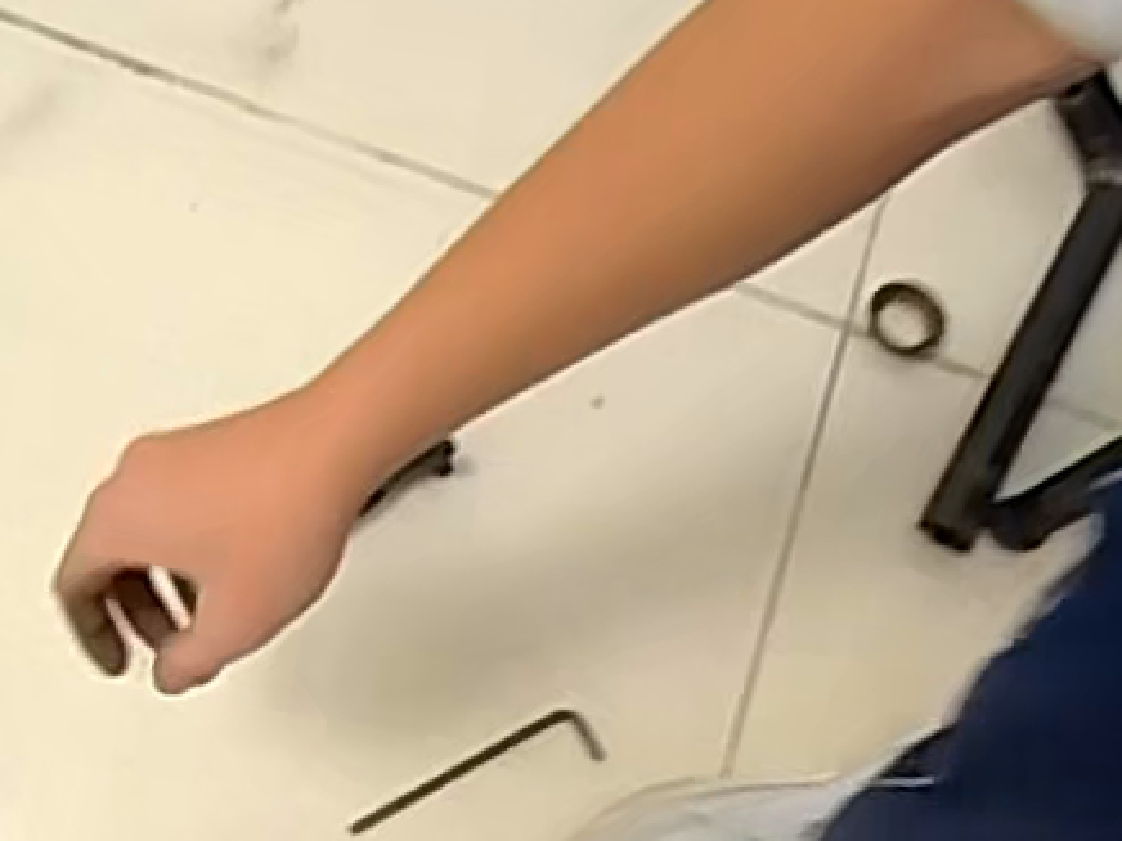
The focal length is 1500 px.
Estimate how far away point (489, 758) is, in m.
0.705
